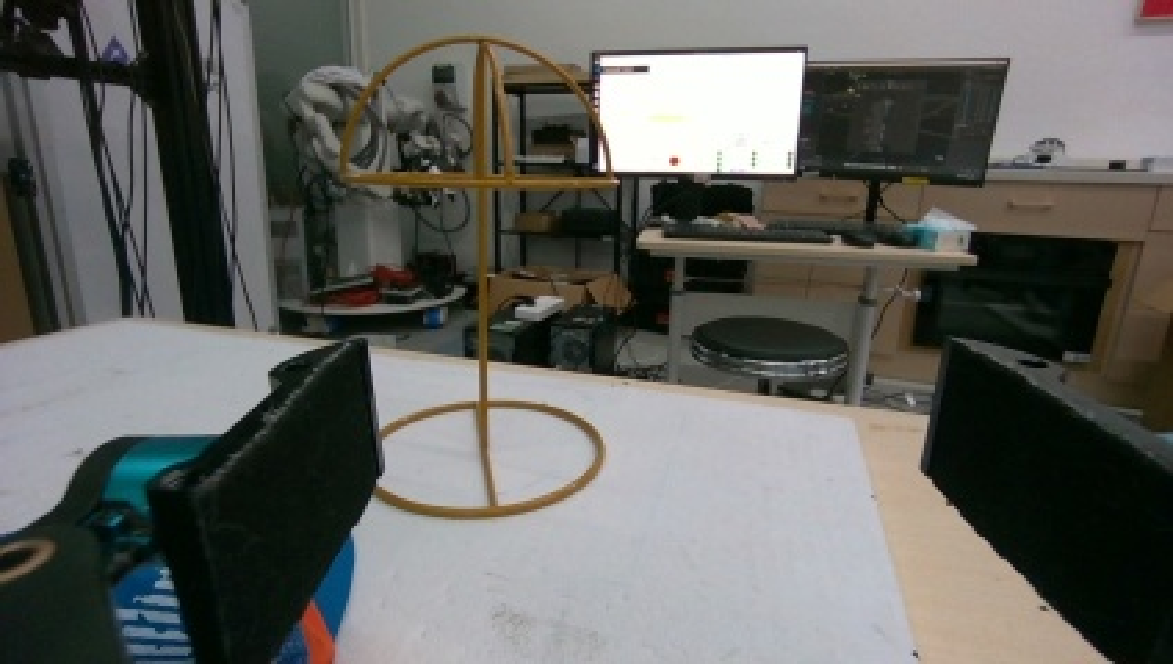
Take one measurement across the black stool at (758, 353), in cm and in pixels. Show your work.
Real span ≈ 28.9 cm
Edge pixels: (694, 347), (845, 362)
Apparent span = √((845 − 694)² + (362 − 347)²) = 152 px
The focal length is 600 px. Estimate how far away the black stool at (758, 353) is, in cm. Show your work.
Distance = focal length × real span ÷ apparent span = 600 × 28.9 ÷ 152 = 114.1 cm
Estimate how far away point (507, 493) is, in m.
0.35
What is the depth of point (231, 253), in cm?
150.3
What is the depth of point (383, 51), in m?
3.60
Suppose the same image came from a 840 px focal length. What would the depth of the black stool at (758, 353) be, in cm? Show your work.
Distance = focal length × real span ÷ apparent span = 840 × 28.9 ÷ 152 = 159.7 cm
